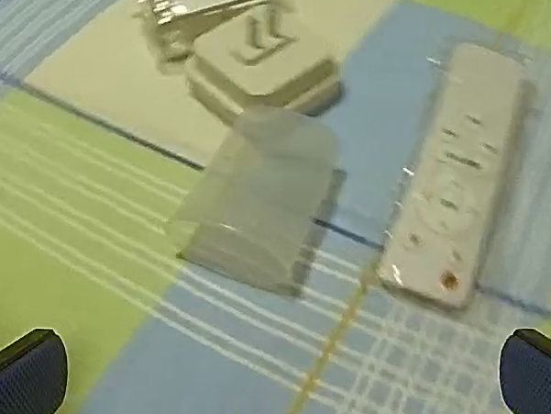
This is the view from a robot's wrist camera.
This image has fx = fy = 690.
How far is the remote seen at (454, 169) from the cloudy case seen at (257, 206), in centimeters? 9.0 cm
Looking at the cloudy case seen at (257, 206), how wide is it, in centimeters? 5.4 cm
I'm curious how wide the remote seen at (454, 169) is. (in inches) 1.8 in
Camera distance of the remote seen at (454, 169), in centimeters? 30.1 cm
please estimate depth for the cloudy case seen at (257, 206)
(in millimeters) 290 mm
